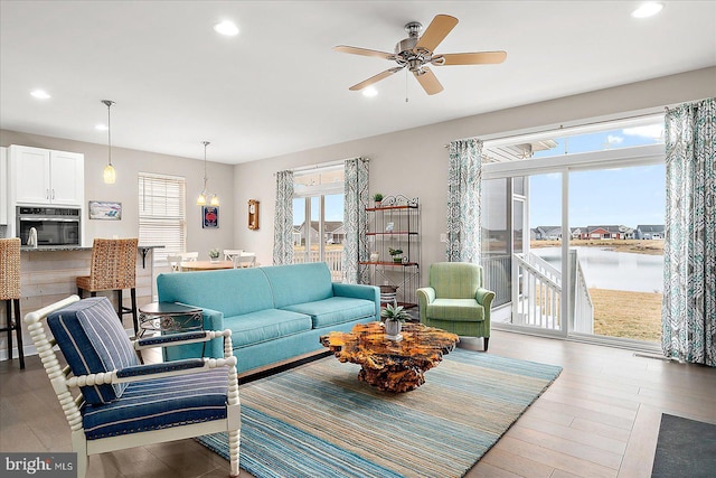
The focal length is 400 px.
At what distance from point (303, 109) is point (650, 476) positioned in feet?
15.5

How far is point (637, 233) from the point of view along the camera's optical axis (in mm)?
4465

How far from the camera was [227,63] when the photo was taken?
12.1 ft

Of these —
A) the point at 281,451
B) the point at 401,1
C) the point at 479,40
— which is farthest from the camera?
the point at 479,40

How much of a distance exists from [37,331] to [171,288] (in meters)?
1.80

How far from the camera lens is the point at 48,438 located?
2404 mm

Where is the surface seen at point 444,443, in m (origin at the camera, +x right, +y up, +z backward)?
(0.51, -1.20, -2.32)

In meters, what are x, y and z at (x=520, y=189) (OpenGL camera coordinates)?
(2.16, 0.65, -5.25)

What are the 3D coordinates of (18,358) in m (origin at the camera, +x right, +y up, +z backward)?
(-3.44, -1.21, -4.01)

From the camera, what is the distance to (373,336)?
3256 millimetres

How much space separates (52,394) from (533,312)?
5.11 m

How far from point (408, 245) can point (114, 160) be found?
5343 millimetres

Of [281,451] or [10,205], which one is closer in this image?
[281,451]

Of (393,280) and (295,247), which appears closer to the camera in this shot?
(393,280)

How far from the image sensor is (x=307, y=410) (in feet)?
9.05

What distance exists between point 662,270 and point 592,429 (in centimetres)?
262

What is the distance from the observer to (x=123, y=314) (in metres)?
4.83

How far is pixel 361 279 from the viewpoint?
6.40m

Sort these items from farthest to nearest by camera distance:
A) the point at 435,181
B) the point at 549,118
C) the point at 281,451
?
the point at 435,181, the point at 549,118, the point at 281,451

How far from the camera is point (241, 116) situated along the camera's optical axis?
5.36 metres

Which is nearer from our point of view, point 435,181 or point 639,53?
point 639,53

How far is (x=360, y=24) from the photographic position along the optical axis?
3047 mm

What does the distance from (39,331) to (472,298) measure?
4.10m
